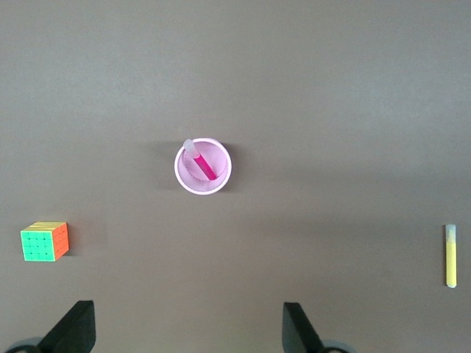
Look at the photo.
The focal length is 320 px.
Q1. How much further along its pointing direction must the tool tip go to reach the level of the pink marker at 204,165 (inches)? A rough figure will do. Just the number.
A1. 16

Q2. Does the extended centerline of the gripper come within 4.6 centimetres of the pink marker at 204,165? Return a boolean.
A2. False

